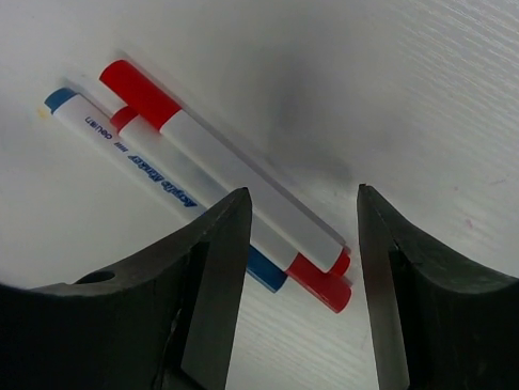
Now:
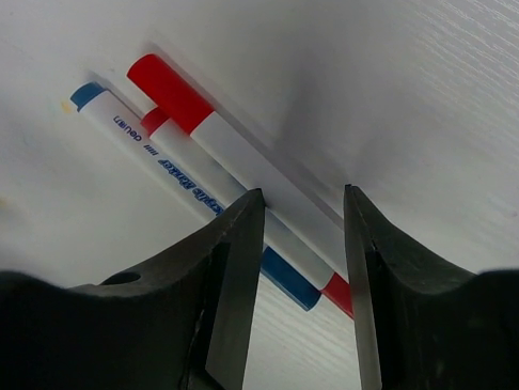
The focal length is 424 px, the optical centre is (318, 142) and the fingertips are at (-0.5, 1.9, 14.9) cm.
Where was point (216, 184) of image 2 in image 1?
[184, 176]
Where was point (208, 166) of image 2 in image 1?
[177, 159]
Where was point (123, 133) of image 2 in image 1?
[94, 132]
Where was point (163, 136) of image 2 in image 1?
[133, 132]
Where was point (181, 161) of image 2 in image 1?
[150, 156]
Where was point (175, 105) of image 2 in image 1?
[144, 103]
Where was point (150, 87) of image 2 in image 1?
[119, 88]
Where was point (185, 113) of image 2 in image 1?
[154, 111]
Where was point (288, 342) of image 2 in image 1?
[262, 328]
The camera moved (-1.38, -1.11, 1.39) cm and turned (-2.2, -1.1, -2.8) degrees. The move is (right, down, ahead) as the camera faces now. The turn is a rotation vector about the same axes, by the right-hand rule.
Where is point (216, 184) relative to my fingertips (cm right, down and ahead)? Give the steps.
In image 1: (184, 176)
Lens distortion: small
Corrected for the turn = (184, 176) rotated by (2.2, 1.1, 2.8) degrees = (192, 153)
Shift in y = 153 − 184 = -31 px
Pixels from centre = 153 − 142 = 11 px
Depth = (focal length × move down − pixels from centre × move ahead) ÷ shift = (424 × (-1.11) − 11 × 1.39) ÷ (-31) = (-470.64 − 15.29) ÷ (-31) = -485.93 ÷ (-31) = 15.7 cm
Right of the camera = (x − centre x) × depth ÷ focal length = (216 − 318) × 15.7 ÷ 424 = -3.8 cm
Down from the camera = (y − centre y) × depth ÷ focal length = (184 − 142) × 15.7 ÷ 424 = 1.6 cm
Offset = (right, down, depth) − fingertips = (-3.8, 1.6, 15.7) − (-0.5, 1.9, 14.9) = (-3.3, -0.3, 0.8) cm
If I closed now, would that point be between the fingertips? maybe
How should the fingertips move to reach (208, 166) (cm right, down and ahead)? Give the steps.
In image 1: (177, 159)
Lens distortion: small
Corrected for the turn = (177, 159) rotated by (2.2, 1.1, 2.8) degrees = (186, 136)
Shift in y = 136 − 166 = -30 px
Pixels from centre = 136 − 142 = -6 px
Depth = (focal length × move down − pixels from centre × move ahead) ÷ shift = (424 × (-1.11) − (-6) × 1.39) ÷ (-30) = (-470.64 − (-8.34)) ÷ (-30) = -462.3 ÷ (-30) = 15.4 cm
Right of the camera = (x − centre x) × depth ÷ focal length = (208 − 318) × 15.4 ÷ 424 = -4.0 cm
Down from the camera = (y − centre y) × depth ÷ focal length = (166 − 142) × 15.4 ÷ 424 = 0.9 cm
Offset = (right, down, depth) − fingertips = (-4.0, 0.9, 15.4) − (-0.5, 1.9, 14.9) = (-3.5, -1.0, 0.5) cm
If I closed now, would that point be between the fingertips? maybe
